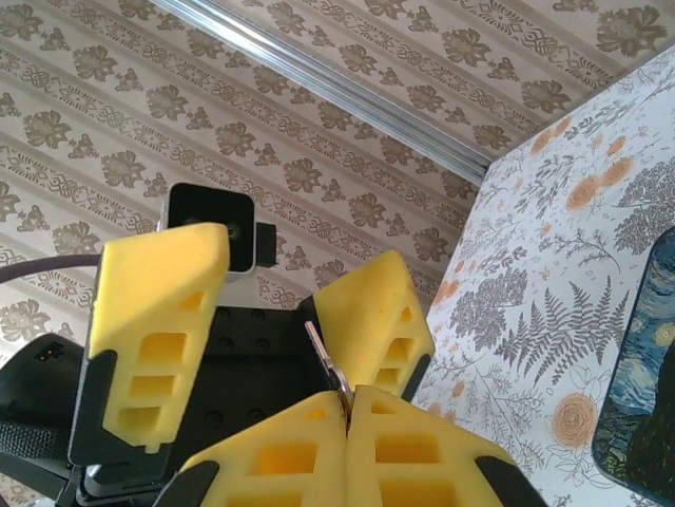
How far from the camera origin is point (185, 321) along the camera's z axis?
0.099 metres

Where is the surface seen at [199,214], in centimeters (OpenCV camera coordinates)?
(-6.5, -1.8, 19.0)

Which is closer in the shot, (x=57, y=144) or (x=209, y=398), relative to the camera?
(x=209, y=398)

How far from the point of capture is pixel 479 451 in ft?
0.212

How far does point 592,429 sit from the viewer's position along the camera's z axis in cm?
28.4

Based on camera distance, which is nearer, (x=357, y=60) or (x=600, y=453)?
(x=600, y=453)

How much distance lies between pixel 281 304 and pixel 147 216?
0.273 metres

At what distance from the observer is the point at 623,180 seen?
0.379 metres

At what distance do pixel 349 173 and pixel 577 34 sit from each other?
16.09 inches

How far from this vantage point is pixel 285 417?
7.8 cm

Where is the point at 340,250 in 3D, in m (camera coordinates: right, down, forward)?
(-0.001, -0.004, 0.752)

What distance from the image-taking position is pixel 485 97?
656 millimetres

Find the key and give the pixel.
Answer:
(328, 360)

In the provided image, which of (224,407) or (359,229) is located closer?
(224,407)

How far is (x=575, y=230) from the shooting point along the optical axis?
1.344 feet

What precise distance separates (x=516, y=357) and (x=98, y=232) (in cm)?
65.0

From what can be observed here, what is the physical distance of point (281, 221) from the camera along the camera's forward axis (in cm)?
74.0

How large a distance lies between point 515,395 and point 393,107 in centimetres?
57.3
